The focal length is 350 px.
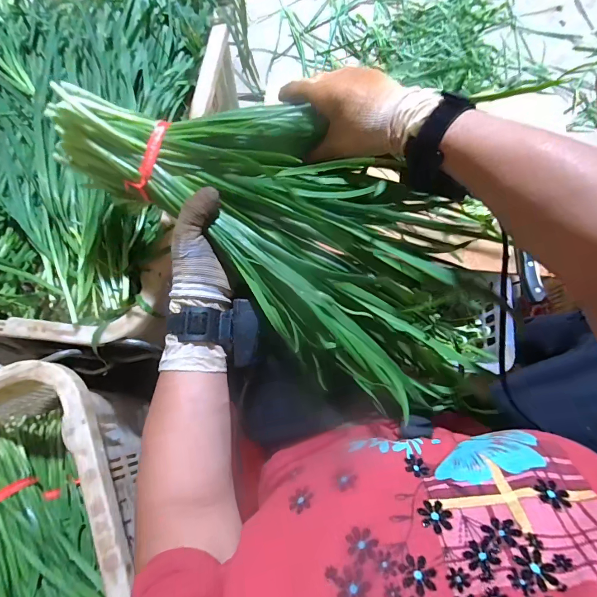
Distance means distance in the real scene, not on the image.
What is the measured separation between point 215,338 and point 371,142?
0.246m

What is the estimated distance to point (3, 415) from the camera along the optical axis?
1.571 feet

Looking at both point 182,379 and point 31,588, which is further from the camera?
point 31,588

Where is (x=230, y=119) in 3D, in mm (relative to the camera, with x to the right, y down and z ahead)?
(-68, -181, 352)

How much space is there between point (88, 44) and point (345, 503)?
0.729 metres

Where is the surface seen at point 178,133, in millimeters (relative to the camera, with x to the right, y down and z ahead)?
(-122, -168, 356)

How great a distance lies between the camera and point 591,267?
22.0 cm

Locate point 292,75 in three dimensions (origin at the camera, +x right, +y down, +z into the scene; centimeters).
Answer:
(-1.8, -65.9, 103.3)

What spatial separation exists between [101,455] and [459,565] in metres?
0.373

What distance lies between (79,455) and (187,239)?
0.265m

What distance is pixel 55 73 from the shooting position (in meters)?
0.561

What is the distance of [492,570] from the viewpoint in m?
0.169

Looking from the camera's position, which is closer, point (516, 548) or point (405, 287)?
point (516, 548)

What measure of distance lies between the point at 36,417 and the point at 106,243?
28.8 centimetres

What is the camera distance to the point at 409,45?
3.355ft

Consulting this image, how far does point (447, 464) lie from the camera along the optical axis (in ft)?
0.768

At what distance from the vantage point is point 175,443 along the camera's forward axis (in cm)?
31.4

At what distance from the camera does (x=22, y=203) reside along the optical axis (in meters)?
0.507

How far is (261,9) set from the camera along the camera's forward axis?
3.653 feet

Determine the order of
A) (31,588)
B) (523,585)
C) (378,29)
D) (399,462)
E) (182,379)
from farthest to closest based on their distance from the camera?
(378,29) → (31,588) → (182,379) → (399,462) → (523,585)

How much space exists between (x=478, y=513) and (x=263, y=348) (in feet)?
0.842

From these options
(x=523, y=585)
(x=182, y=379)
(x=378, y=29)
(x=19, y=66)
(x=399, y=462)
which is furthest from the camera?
(x=378, y=29)

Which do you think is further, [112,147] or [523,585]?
[112,147]
